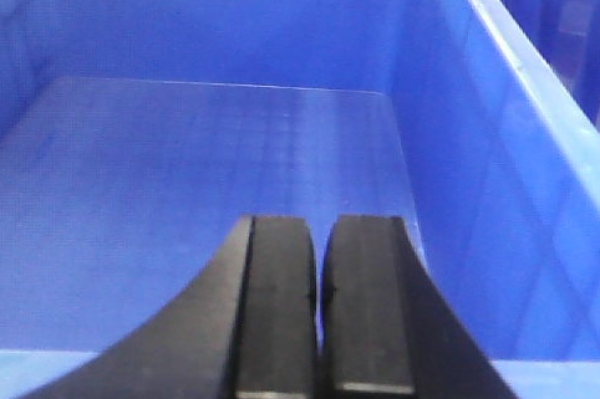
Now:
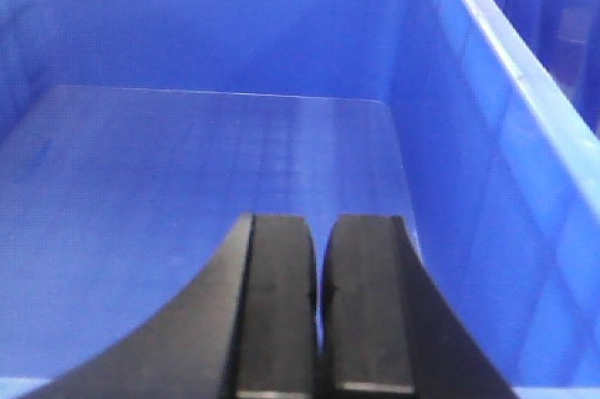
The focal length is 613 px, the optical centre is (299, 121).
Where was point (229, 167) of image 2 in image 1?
[232, 157]
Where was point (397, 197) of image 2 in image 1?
[399, 188]
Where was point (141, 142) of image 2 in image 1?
[145, 133]
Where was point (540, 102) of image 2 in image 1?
[539, 92]
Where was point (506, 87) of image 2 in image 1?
[505, 77]
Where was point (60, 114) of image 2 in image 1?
[65, 106]
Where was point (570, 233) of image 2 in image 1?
[567, 218]
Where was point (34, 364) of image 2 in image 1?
[42, 349]
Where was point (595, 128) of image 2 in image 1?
[594, 119]
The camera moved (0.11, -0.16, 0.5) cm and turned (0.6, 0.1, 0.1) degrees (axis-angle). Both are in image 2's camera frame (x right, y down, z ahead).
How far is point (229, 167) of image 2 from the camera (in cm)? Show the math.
In image 1: (232, 157)
Lens distortion: small
Without the rotation = (232, 157) rotated by (-0.6, -0.1, -0.1) degrees = (231, 164)
Shift in y = 164 - 167 = -3 px, too small to triangulate
Estimated depth ≈ 44.0 cm
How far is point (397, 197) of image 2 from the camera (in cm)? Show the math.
In image 1: (399, 188)
Lens distortion: small
Without the rotation = (399, 188) rotated by (-0.6, -0.1, -0.1) degrees = (398, 194)
Shift in y = 194 - 197 = -3 px, too small to triangulate
Estimated depth ≈ 41.7 cm
